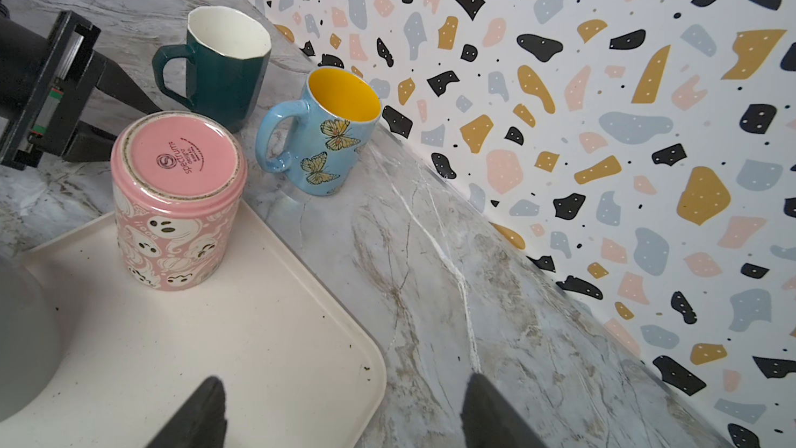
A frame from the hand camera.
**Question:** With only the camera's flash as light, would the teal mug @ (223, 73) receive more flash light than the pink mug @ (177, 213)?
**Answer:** no

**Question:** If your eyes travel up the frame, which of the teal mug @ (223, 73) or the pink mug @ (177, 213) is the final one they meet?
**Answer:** the teal mug

